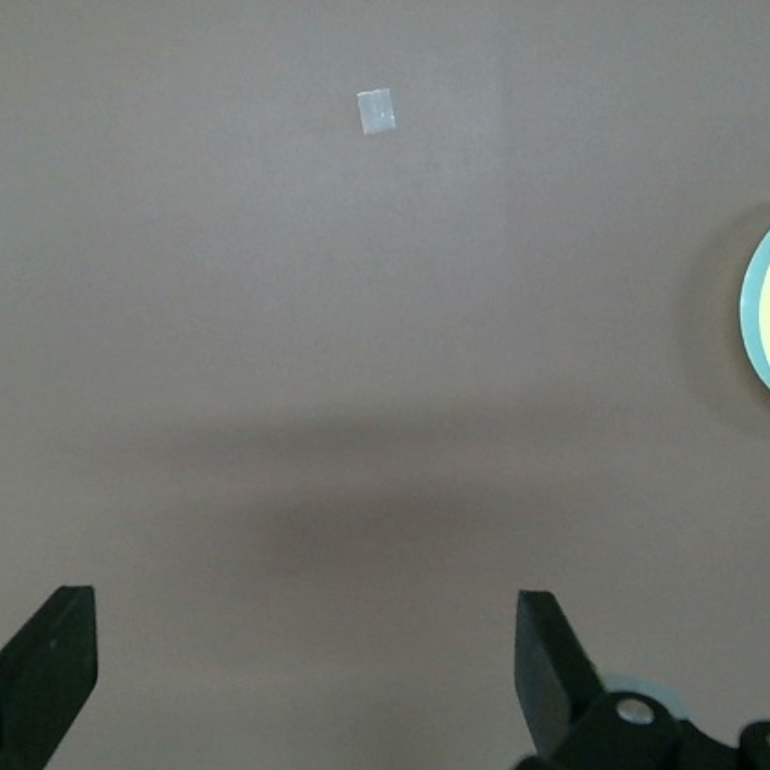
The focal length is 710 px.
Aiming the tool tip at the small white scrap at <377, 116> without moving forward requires 2.7 cm to the right and 19.0 cm up.
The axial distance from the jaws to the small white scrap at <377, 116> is 37.1 cm.
